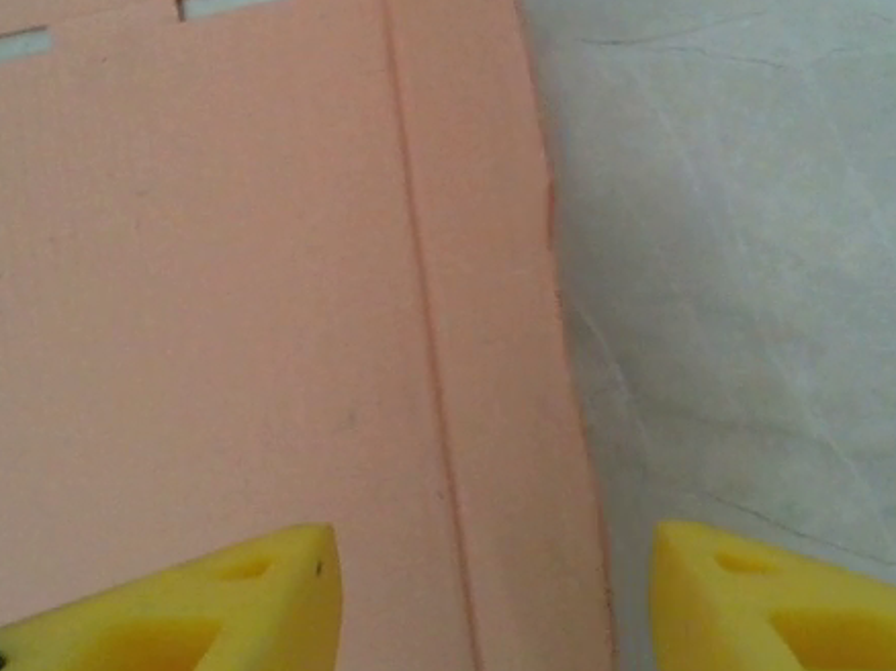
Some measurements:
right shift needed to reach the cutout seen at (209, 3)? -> nope
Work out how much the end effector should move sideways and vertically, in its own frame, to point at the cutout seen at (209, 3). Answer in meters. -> It's 0.048 m to the left and 0.052 m up in the gripper's frame.
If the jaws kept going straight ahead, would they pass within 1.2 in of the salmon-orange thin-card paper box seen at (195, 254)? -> nope
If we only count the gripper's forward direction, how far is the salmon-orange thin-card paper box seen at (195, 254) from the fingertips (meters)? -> About 0.056 m along the axis.
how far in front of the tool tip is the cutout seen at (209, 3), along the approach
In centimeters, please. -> 7.4 cm from the fingertips.
